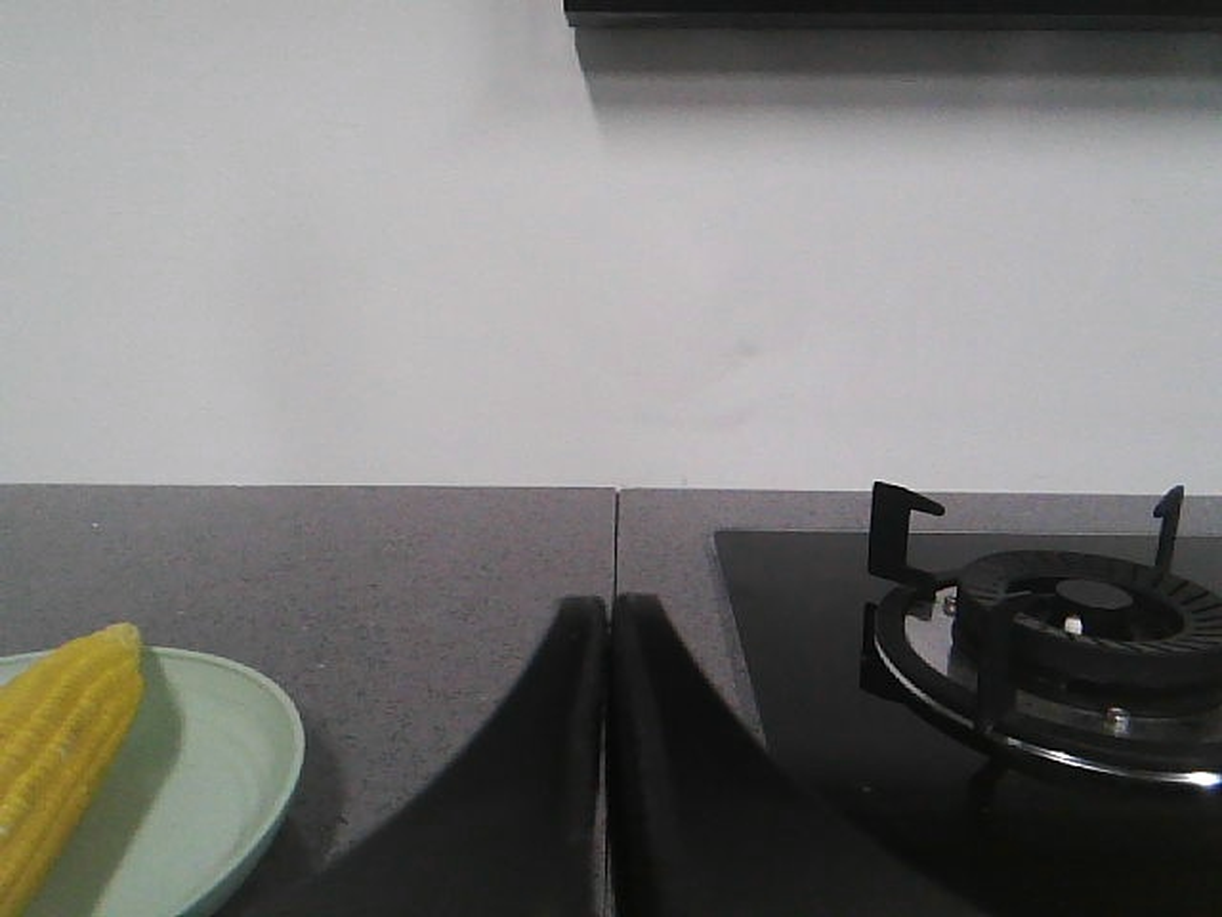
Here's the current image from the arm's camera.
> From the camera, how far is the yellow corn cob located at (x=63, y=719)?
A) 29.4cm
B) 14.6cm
A
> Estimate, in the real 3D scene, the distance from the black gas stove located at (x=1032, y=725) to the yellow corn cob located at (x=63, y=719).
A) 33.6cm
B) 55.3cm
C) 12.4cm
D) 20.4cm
A
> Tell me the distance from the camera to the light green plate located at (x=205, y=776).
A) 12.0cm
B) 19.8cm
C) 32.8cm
C
